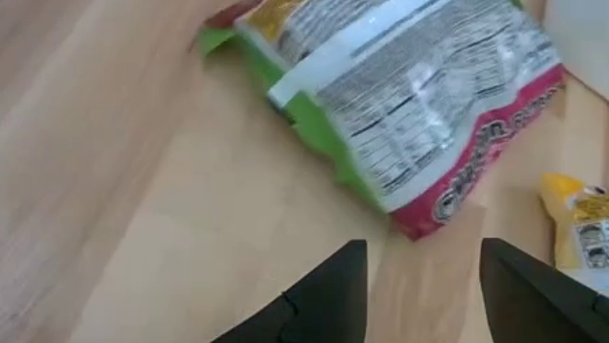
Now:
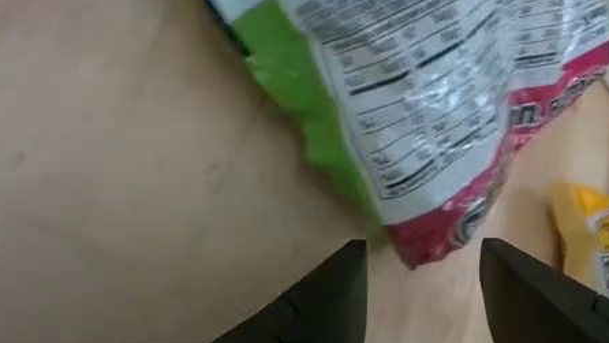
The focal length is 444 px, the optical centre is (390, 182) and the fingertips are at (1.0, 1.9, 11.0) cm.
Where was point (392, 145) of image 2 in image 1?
[380, 162]
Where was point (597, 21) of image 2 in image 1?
[543, 53]
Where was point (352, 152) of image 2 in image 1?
[358, 169]
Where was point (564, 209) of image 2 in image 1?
[549, 196]
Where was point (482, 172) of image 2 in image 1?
[448, 172]
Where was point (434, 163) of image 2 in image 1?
[411, 169]
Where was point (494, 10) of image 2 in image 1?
[439, 69]
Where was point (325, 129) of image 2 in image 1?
[340, 158]
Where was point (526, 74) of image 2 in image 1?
[487, 101]
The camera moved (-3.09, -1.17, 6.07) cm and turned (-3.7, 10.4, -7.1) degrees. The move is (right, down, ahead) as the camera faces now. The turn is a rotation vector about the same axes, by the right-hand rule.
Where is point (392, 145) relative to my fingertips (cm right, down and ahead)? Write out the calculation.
In image 1: (380, 162)
Lens distortion: small
With the camera's turn undone = (380, 162) rotated by (3.7, -10.4, 7.1) degrees = (303, 126)
Shift in x = 303 - 392 = -89 px
Pixels from centre = 303 - 390 = -87 px
Depth = (focal length * move right - pixels from centre * move ahead) / shift = (444 * (-3.09) - (-87) * 6.07) / (-89) = (-1371.96 - (-528.09)) / (-89) = -843.87 / (-89) = 9.5 cm
Right of the camera = (x - centre x) * depth / focal length = (392 - 390) * 9.5 / 444 = 0.0 cm
Down from the camera = (y - centre y) * depth / focal length = (145 - 182) * 9.5 / 444 = -0.8 cm
From the fingertips = (right, down, depth) - fingertips = (0.0, -0.8, 9.5) - (1.0, 1.9, 11.0) = (-1.0, -2.7, -1.5) cm
Is that point where the fingertips would close? no
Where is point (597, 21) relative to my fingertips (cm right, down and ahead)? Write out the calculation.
In image 1: (543, 53)
Lens distortion: small
With the camera's turn undone = (543, 53) rotated by (3.7, -10.4, 7.1) degrees = (475, 43)
Shift in x = 475 - 597 = -122 px
Pixels from centre = 475 - 390 = 85 px
Depth = (focal length * move right - pixels from centre * move ahead) / shift = (444 * (-3.09) - 85 * 6.07) / (-122) = (-1371.96 - 515.95) / (-122) = -1887.91 / (-122) = 15.5 cm
Right of the camera = (x - centre x) * depth / focal length = (597 - 390) * 15.5 / 444 = 7.2 cm
Down from the camera = (y - centre y) * depth / focal length = (21 - 182) * 15.5 / 444 = -5.6 cm
From the fingertips = (right, down, depth) - fingertips = (7.2, -5.6, 15.5) - (1.0, 1.9, 11.0) = (6.2, -7.5, 4.5) cm
Is that point where the fingertips would close? no
